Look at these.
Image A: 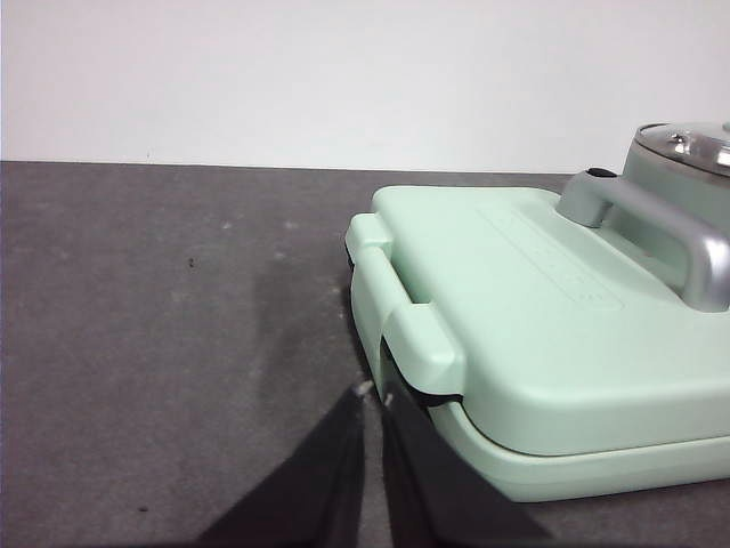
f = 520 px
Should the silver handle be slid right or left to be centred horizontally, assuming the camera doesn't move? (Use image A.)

left

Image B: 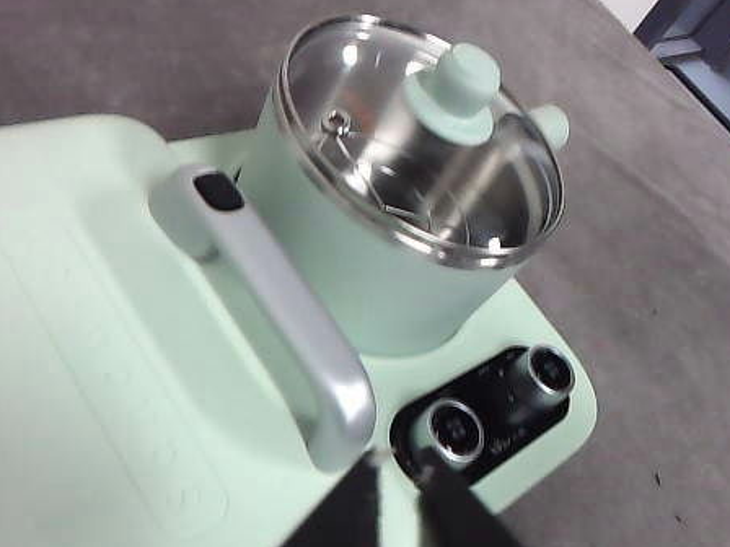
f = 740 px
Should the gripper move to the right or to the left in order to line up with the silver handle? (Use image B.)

left

